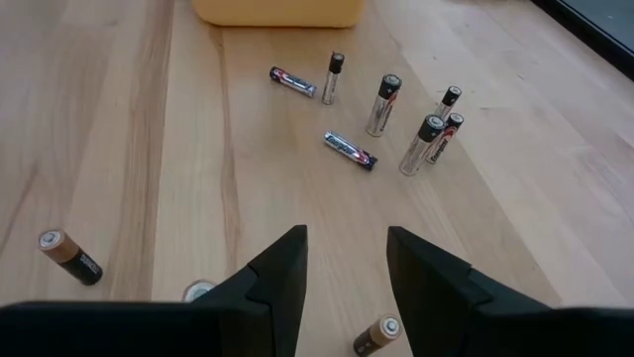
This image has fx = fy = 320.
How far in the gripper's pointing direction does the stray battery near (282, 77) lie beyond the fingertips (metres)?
Something like 0.192 m.
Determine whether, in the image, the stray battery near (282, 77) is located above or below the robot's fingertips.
The stray battery near (282, 77) appears above the robot's fingertips in the image.
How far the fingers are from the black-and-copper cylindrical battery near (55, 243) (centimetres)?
11.9 cm away.
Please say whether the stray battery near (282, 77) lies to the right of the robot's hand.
Nope
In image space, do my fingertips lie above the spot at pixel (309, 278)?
Yep.
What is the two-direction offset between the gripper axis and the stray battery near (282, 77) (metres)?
Go 0.043 m left and 0.041 m up.
